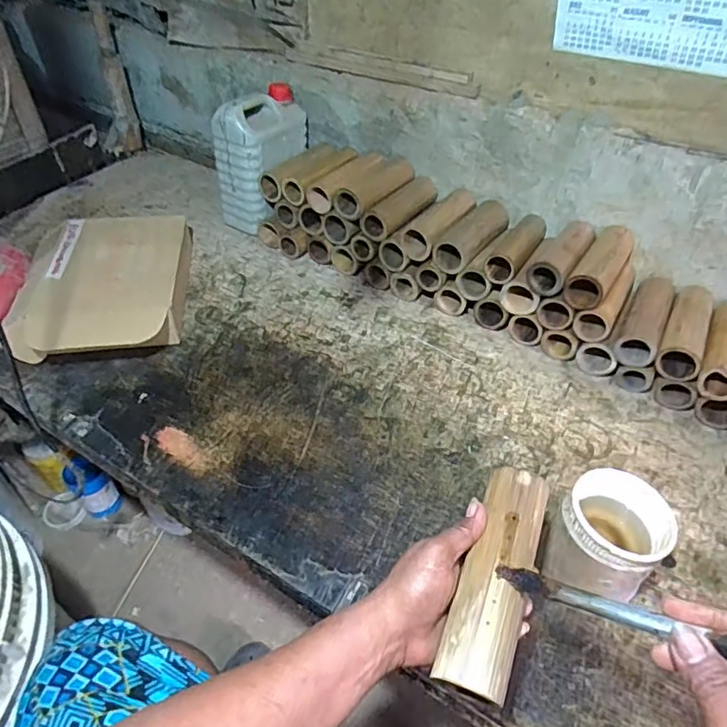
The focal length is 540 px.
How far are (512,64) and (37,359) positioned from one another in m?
0.86

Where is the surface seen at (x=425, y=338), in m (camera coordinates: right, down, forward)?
(0.100, -0.040, 0.865)

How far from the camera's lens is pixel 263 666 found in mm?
376

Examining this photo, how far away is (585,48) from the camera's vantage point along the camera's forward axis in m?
0.77

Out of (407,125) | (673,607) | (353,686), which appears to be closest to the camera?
(673,607)

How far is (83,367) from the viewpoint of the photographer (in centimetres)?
79.1

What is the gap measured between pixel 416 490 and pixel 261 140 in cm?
66.5

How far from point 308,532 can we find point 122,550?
732mm

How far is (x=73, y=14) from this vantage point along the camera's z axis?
4.541ft

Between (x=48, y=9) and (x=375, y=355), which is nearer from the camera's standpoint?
(x=375, y=355)

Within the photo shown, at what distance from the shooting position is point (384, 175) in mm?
955

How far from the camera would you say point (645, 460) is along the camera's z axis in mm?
711

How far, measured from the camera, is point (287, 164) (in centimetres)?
100.4

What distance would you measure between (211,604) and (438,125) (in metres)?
1.00

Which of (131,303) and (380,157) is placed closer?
(131,303)

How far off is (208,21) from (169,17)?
0.11 meters

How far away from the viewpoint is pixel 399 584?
0.41 m

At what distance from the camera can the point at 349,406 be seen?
0.76m

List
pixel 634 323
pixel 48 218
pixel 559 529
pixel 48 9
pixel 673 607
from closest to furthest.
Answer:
pixel 673 607 → pixel 559 529 → pixel 634 323 → pixel 48 218 → pixel 48 9

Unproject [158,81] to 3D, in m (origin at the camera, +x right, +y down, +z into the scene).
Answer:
(-0.481, -0.659, 1.256)

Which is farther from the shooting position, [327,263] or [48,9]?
[48,9]

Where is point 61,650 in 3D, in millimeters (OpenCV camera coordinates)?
(-299, 284, 530)

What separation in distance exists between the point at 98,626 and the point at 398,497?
0.35 m
